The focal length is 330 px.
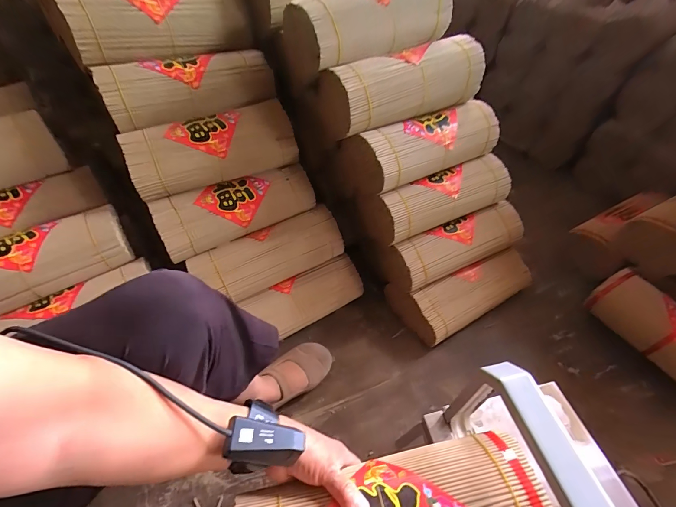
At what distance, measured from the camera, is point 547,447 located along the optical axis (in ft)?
1.039

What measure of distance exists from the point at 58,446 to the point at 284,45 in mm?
717

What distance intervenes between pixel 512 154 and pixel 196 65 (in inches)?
46.13

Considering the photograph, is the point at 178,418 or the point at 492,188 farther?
the point at 492,188

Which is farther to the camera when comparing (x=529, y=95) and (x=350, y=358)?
(x=529, y=95)

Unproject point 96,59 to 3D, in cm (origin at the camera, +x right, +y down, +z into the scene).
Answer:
(-42.4, -34.0, 57.3)

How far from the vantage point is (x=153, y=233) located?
2.500 ft

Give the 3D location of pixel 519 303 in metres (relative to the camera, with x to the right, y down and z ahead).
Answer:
(0.461, 0.127, 0.827)

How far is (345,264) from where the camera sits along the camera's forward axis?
0.759 meters

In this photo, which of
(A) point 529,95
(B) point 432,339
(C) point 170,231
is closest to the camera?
(C) point 170,231

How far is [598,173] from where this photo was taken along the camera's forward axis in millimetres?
1083

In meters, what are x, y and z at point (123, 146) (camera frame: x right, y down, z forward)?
(-0.376, -0.187, 0.571)

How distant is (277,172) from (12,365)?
1.844ft

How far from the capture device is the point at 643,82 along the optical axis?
3.111 feet

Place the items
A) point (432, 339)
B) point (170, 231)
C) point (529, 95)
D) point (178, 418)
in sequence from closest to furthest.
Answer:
point (178, 418) → point (170, 231) → point (432, 339) → point (529, 95)

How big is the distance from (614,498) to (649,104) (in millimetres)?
1077

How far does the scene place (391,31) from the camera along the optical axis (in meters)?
0.688

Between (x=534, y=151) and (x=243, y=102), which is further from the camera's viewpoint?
(x=534, y=151)

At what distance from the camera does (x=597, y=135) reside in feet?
3.498

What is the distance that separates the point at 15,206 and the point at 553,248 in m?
1.261

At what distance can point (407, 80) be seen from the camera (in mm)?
623

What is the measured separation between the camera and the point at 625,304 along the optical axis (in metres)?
0.704

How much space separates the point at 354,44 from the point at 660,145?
0.966 m
